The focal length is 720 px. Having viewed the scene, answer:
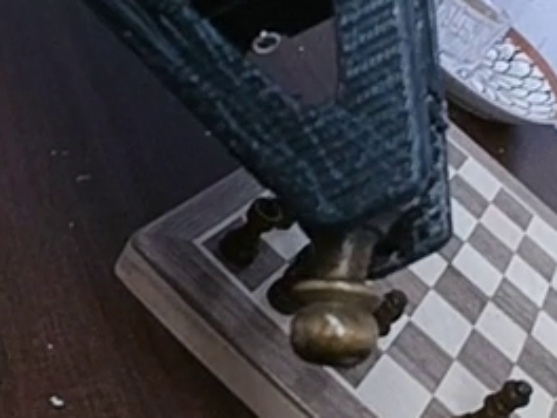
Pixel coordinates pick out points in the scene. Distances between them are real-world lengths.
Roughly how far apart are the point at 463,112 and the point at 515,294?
23.1 centimetres

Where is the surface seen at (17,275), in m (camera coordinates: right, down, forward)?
(-0.107, 0.030, 0.284)

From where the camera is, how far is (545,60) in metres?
0.710

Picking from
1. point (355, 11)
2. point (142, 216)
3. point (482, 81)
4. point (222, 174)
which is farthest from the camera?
point (482, 81)

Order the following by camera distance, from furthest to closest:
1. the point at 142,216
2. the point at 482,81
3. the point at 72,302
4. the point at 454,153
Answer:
1. the point at 482,81
2. the point at 454,153
3. the point at 142,216
4. the point at 72,302

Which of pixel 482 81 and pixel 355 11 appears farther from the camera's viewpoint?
pixel 482 81

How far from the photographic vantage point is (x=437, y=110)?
0.090 m

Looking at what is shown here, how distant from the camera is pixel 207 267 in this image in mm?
306

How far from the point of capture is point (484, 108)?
1.846 ft

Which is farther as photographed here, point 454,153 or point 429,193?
point 454,153

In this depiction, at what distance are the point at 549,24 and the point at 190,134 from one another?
476 millimetres

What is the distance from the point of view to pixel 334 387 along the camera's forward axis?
0.295 m

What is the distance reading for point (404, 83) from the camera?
3.39 inches

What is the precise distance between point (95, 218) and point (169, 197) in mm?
46

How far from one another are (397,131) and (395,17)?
0.048 feet

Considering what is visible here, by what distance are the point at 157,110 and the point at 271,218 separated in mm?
126

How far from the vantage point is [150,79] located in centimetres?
41.4

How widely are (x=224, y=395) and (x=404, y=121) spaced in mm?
232

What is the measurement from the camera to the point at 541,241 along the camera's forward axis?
457mm

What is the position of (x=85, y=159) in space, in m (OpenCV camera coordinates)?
(-0.095, -0.023, 0.346)

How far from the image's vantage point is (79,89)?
376mm

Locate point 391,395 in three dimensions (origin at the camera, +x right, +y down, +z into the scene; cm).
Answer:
(4.9, 8.3, 30.7)
